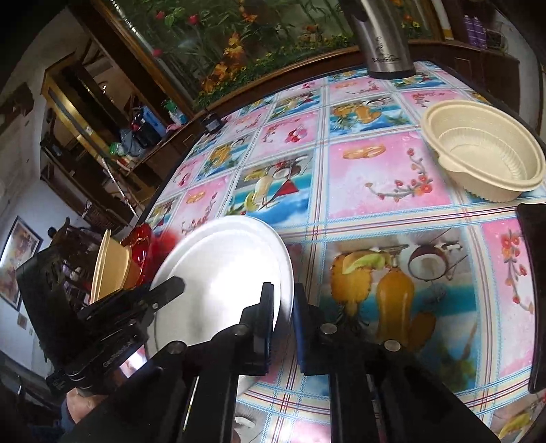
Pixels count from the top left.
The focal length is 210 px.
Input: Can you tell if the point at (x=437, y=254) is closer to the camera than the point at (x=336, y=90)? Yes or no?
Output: Yes
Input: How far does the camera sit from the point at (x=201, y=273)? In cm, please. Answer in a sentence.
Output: The point at (x=201, y=273) is at a depth of 18.5 cm.
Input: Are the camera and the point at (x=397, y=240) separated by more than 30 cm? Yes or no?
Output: No
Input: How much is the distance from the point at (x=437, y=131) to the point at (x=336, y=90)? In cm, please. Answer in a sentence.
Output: The distance of the point at (x=437, y=131) from the point at (x=336, y=90) is about 31.9 cm.
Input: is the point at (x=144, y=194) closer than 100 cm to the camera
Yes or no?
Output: No
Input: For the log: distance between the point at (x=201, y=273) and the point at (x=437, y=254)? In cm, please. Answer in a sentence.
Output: The direct distance between the point at (x=201, y=273) and the point at (x=437, y=254) works out to 20.4 cm.
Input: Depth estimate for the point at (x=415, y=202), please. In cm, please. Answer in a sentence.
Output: From where the picture was taken, the point at (x=415, y=202) is about 16.1 cm away.
